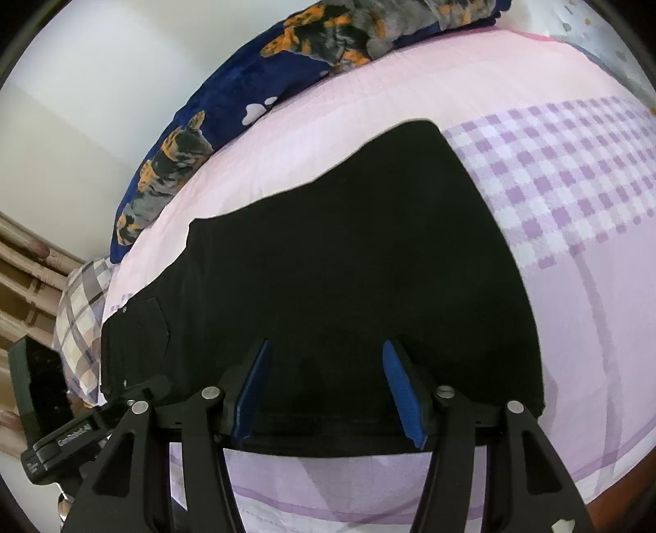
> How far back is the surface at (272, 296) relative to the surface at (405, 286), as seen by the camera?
0.047 m
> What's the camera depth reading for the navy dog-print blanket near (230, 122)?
0.345 m
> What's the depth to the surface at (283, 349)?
0.160 m
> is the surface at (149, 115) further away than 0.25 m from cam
Yes
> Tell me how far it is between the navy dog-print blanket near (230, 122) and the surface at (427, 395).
0.450 m
